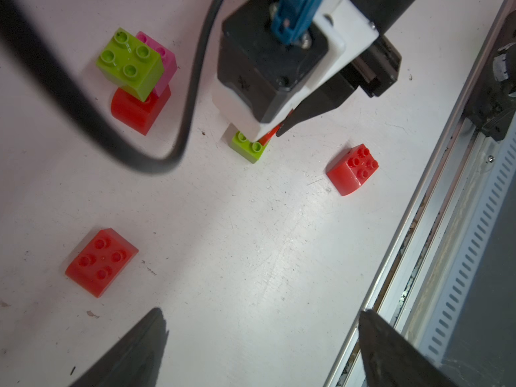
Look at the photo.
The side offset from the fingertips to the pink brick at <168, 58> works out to 7.4cm to the left.
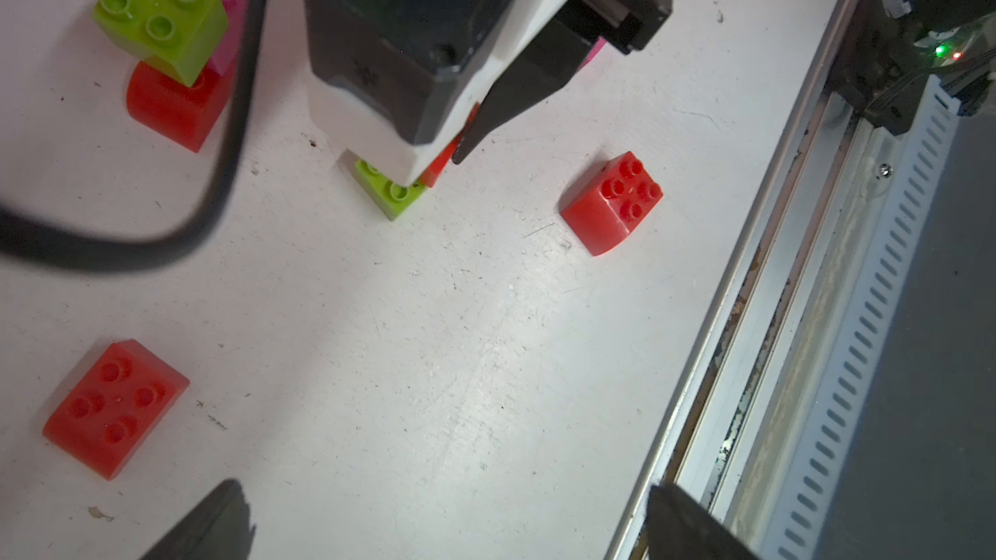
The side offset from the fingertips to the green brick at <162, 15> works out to 9.9cm to the left.
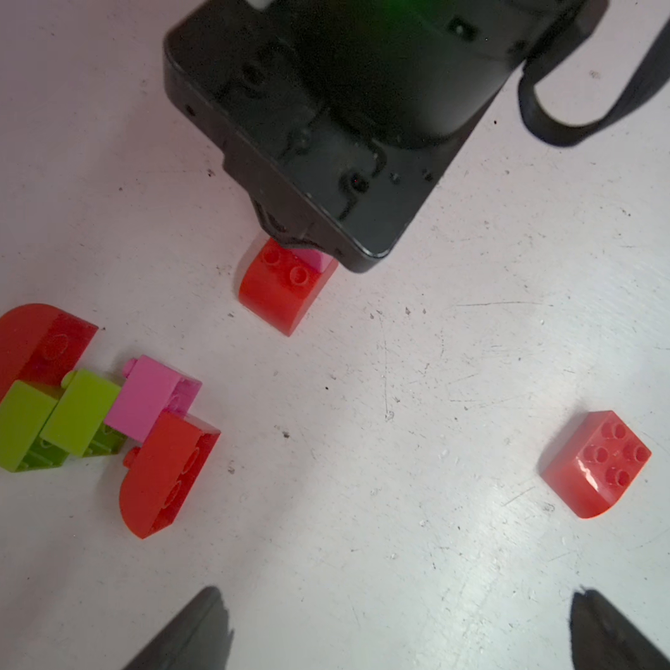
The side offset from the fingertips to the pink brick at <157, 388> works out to 10.2cm to the left.
